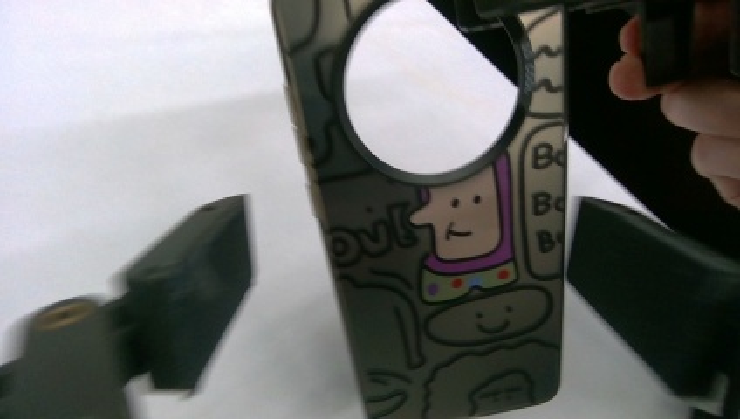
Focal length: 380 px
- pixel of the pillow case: pillow case not found
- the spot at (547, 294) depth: 0.132 metres
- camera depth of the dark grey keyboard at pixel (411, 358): not in frame
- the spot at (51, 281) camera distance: 0.162 metres
